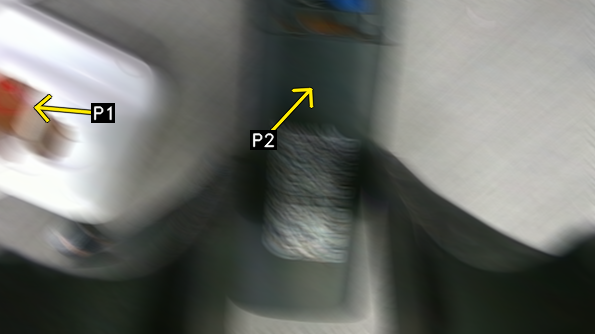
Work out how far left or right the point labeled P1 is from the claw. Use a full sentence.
In the left-right direction, the point labeled P1 is displaced from the claw by 6.8 centimetres left.

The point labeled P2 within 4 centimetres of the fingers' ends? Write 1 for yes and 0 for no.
1

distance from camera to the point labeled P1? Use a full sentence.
From the lens, the point labeled P1 is about 12.0 centimetres away.

